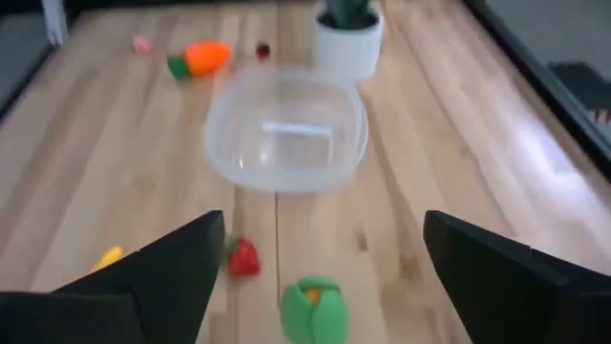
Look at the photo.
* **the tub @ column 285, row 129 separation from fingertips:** 28.7 cm
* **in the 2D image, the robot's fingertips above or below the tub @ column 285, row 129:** below
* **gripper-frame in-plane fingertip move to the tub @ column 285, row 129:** 3.3 cm to the left; 3.1 cm down
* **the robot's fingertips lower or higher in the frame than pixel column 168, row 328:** higher
